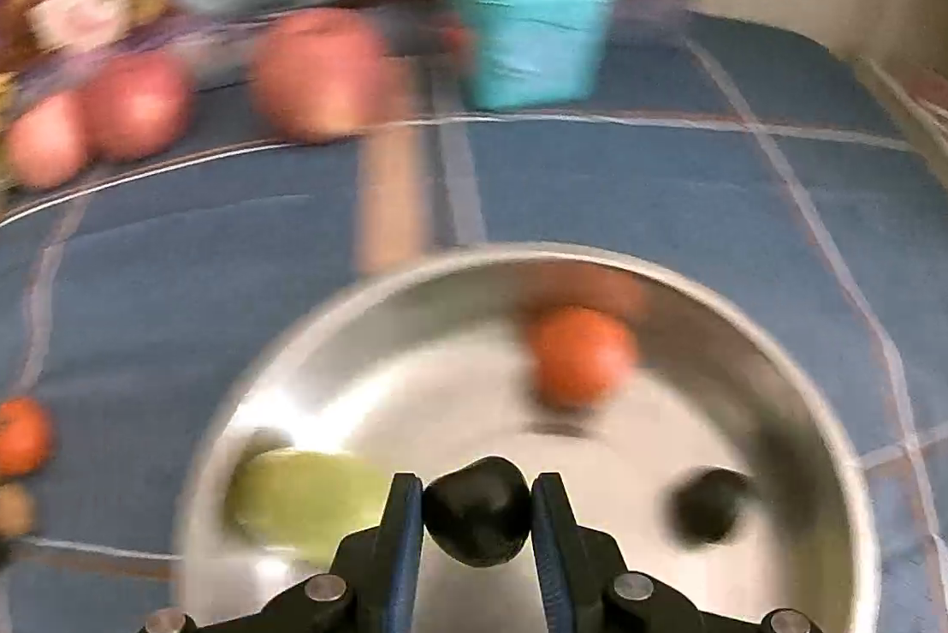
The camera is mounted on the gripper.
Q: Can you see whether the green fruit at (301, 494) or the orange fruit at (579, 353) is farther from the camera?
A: The orange fruit, it's more distant.
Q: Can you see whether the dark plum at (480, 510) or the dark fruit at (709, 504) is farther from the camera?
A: The dark fruit, it's more distant.
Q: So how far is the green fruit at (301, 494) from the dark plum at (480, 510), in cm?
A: ~6.1 cm
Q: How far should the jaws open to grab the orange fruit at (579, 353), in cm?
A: About 3.7 cm, judging by the image.
